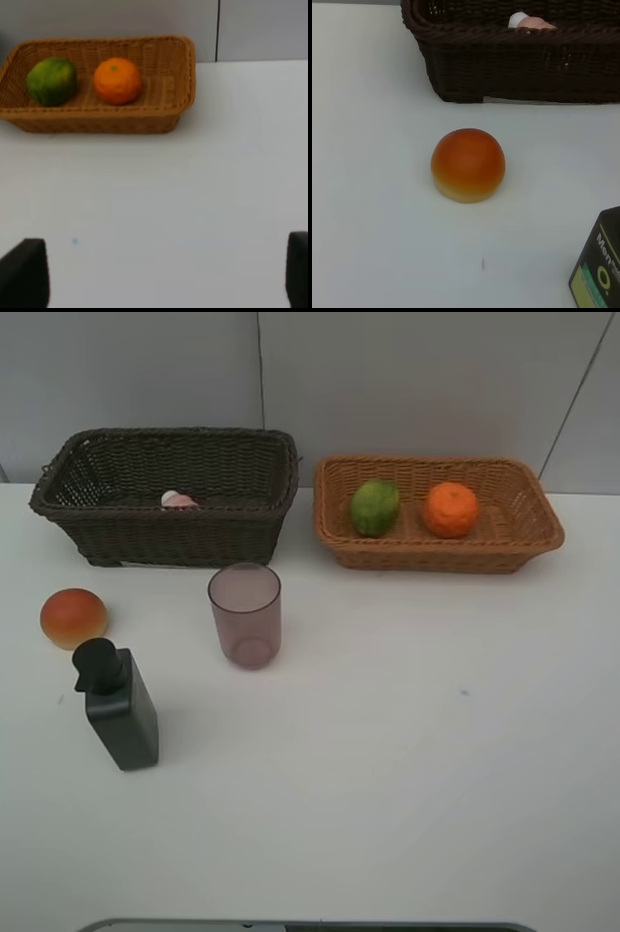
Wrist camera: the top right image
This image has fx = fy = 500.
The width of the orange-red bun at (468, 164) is 6.5 cm.
